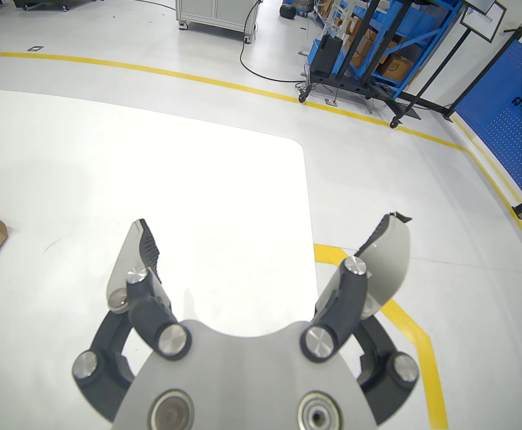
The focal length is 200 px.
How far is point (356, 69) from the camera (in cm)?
207.4
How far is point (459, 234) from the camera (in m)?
1.206
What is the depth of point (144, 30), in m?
2.100
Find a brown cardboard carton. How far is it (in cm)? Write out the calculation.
Pixel: (396, 67)
Edge pixels: (388, 77), (402, 57)
Apparent size = sqrt((402 - 388)**2 + (77 - 57)**2) = 24 px
True size ~ 23.6 cm
Depth = focal length * true size / apparent size = 200 * 23.6 / 24 = 196.7 cm
